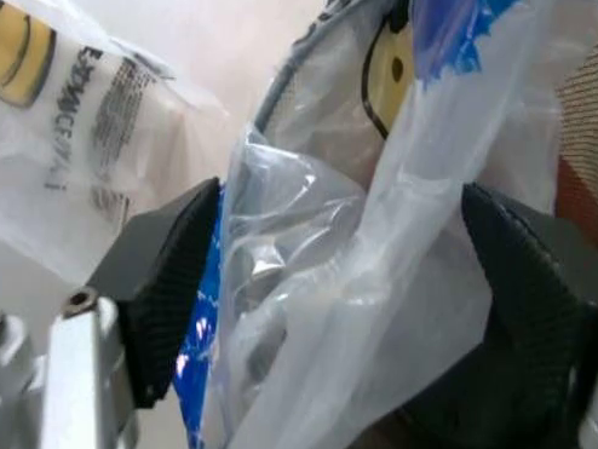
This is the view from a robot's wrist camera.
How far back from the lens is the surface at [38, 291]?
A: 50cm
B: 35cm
B: 35cm
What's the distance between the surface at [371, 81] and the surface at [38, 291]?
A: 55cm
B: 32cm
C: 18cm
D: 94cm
B: 32cm
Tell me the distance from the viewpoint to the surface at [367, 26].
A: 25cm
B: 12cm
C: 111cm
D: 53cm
A: 25cm
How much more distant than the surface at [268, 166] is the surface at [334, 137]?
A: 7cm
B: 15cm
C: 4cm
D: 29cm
C: 4cm
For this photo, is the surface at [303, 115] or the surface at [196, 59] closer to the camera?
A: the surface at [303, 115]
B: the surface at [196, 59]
A: the surface at [303, 115]
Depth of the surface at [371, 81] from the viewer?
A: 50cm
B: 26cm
B: 26cm
